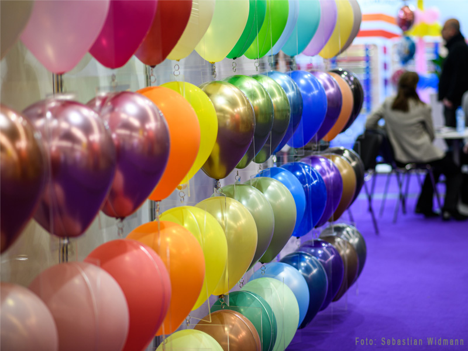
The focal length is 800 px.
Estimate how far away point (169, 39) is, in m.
2.321
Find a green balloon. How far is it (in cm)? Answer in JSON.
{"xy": [259, 112], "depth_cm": 280.4}
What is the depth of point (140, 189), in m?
2.086
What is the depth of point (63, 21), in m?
1.949
